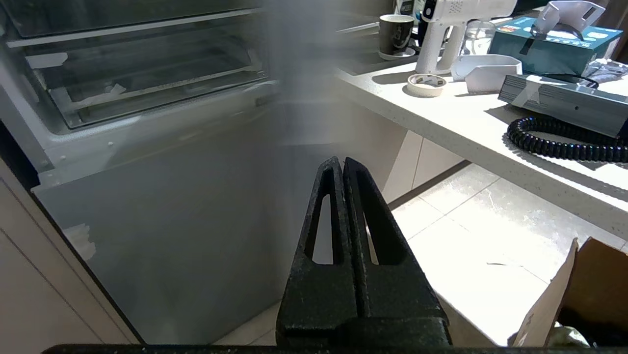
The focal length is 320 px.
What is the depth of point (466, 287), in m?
1.218
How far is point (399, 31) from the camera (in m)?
0.762
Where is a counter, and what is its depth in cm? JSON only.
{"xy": [441, 118], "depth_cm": 56.7}
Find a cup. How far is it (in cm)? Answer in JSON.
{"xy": [397, 33], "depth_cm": 76.7}
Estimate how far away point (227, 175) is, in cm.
72.4
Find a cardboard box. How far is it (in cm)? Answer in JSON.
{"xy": [579, 295], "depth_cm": 99.6}
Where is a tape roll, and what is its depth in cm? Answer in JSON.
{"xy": [426, 84], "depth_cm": 68.3}
